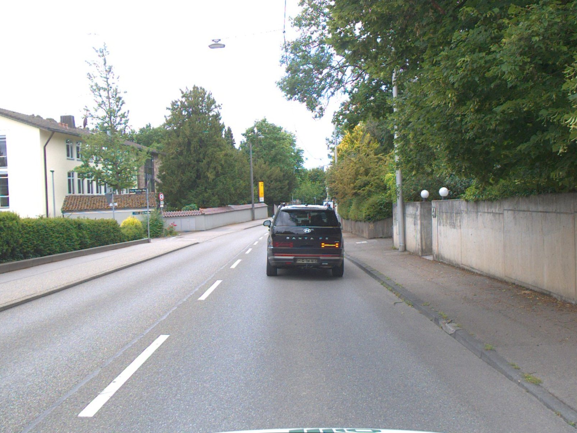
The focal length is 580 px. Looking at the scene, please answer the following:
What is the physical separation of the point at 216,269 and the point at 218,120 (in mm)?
45943

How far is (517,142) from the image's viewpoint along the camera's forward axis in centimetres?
726

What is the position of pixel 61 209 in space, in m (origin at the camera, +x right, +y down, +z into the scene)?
(-18.87, -0.57, 49.01)

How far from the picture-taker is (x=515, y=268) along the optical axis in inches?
416

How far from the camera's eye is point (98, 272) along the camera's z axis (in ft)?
58.5

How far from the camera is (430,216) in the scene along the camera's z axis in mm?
17563

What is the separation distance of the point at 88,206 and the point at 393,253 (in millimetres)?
30340

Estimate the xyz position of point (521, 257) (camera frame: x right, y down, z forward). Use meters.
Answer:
(4.16, 0.70, 10.31)

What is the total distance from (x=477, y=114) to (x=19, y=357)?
6.10 m

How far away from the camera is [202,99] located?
6100cm

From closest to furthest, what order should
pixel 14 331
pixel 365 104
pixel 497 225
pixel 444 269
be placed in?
pixel 14 331 → pixel 497 225 → pixel 444 269 → pixel 365 104

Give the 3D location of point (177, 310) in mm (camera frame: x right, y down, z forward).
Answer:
(-1833, 1473, 9676)

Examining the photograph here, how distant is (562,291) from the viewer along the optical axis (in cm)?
880

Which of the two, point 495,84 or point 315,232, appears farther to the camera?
point 315,232

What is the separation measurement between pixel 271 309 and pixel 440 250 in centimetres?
732

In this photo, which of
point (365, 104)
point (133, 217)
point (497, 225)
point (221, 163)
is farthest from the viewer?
point (221, 163)

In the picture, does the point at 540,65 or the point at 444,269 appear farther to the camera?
the point at 444,269

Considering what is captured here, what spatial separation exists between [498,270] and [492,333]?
14.8 feet

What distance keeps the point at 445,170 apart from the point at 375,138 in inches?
2655

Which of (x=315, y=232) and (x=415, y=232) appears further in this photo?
(x=415, y=232)

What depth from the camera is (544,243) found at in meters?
9.35

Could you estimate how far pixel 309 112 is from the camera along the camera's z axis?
85.3ft

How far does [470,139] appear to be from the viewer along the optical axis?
8.46 m
